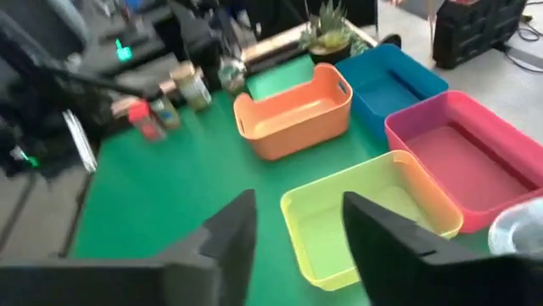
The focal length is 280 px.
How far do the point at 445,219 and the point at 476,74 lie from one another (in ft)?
5.98

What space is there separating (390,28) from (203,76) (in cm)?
216.9

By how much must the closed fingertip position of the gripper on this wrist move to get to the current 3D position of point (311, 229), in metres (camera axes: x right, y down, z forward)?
(0.043, 0.091, 0.295)

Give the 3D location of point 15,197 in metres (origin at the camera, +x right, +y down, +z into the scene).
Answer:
(-2.120, 0.350, 2.222)

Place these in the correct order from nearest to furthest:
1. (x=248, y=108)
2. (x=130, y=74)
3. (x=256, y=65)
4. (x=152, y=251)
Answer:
(x=152, y=251)
(x=248, y=108)
(x=256, y=65)
(x=130, y=74)

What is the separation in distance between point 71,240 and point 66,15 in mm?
3669

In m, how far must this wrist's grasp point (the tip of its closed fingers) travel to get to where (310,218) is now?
0.32

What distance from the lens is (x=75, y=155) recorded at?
75.4cm

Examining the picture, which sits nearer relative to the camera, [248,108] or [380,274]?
[380,274]

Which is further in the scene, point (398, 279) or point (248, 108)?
point (248, 108)

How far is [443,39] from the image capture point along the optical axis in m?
1.70

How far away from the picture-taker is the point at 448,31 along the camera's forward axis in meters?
1.63

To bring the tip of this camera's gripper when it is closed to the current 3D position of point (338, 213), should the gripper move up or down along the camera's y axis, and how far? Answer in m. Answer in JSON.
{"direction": "down", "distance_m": 0.069}

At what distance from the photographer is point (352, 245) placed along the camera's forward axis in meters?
0.10

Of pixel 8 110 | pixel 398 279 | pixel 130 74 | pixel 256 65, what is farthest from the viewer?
pixel 8 110

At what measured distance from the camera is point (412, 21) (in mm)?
2292

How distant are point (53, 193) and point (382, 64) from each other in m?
2.54

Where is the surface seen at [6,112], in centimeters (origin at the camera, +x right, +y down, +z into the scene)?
(-136.0, -21.1, 137.8)

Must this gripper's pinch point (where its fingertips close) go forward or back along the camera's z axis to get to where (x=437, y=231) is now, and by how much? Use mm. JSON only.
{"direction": "forward", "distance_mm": 239}

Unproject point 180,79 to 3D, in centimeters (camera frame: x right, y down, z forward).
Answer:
(-22.1, -17.3, 63.5)

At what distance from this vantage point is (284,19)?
1535mm

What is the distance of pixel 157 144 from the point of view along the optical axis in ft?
2.18

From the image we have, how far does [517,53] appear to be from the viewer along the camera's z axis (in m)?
1.71

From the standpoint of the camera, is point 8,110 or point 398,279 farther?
point 8,110

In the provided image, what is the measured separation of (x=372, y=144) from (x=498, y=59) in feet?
6.09

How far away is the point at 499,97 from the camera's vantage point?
60.35 inches

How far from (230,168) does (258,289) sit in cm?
23.9
